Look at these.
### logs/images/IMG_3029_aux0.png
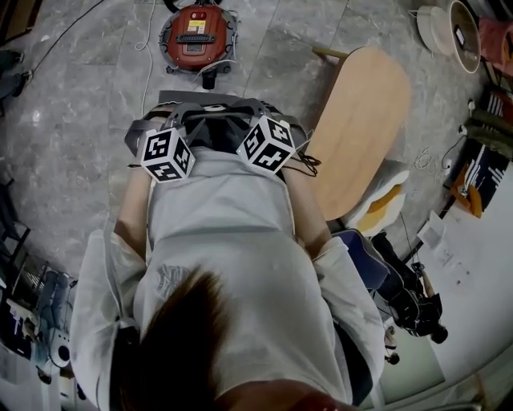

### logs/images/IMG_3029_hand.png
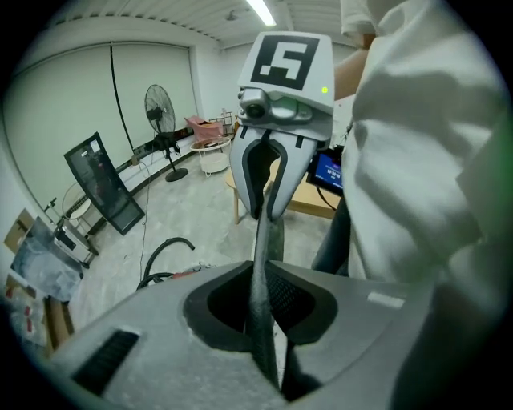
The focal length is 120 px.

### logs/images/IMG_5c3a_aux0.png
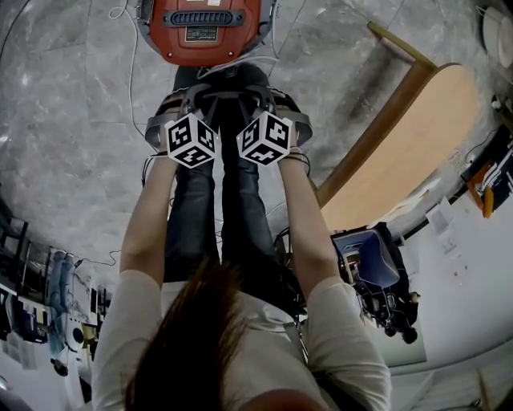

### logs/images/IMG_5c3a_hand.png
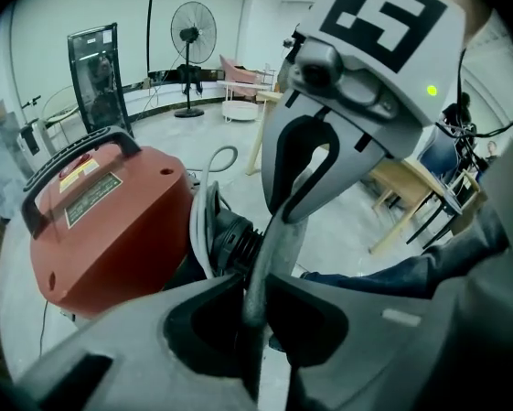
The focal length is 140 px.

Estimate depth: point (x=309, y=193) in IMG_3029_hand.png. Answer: 0.712 m
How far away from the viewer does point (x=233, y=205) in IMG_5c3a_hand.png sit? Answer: 0.682 m
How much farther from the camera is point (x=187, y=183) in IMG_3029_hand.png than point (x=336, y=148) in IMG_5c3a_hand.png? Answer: 1.559 m
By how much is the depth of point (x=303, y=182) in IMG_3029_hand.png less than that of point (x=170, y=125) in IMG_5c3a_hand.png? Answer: 0.486 m
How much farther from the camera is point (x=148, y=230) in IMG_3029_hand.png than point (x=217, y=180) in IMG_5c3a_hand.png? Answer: 0.240 m
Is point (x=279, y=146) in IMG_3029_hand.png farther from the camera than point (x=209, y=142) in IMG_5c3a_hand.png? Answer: no
